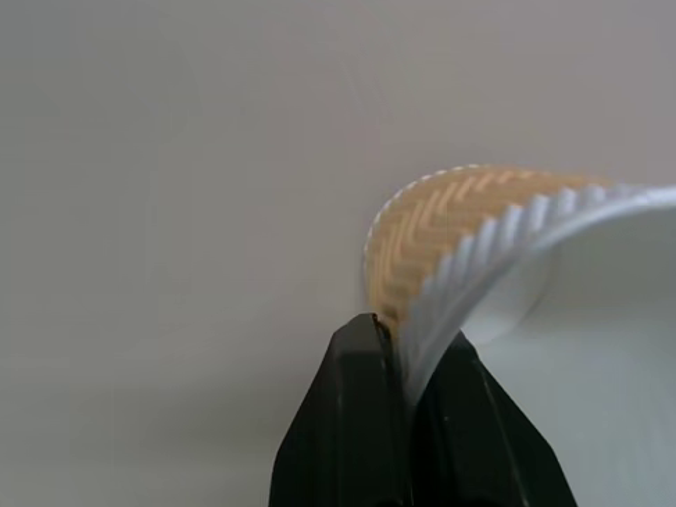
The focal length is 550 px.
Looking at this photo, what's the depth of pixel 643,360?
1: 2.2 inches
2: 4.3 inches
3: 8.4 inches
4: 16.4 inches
2
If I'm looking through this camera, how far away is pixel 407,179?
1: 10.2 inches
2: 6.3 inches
2
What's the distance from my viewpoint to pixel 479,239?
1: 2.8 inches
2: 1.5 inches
1
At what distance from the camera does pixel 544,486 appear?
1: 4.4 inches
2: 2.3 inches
2
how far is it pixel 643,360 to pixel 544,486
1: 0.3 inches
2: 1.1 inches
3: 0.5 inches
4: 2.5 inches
4
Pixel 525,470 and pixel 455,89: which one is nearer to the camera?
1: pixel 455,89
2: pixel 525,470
2
